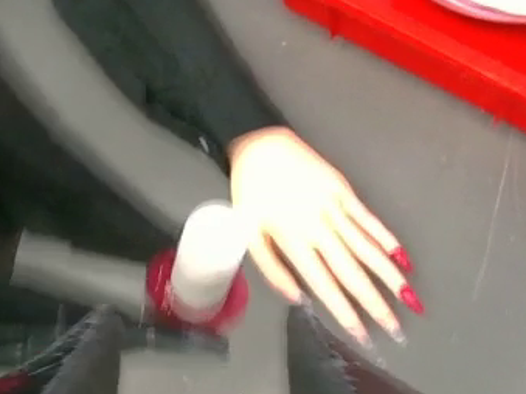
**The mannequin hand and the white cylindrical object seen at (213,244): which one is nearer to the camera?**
the white cylindrical object

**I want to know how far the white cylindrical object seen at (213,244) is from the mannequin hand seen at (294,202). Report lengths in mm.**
299 mm

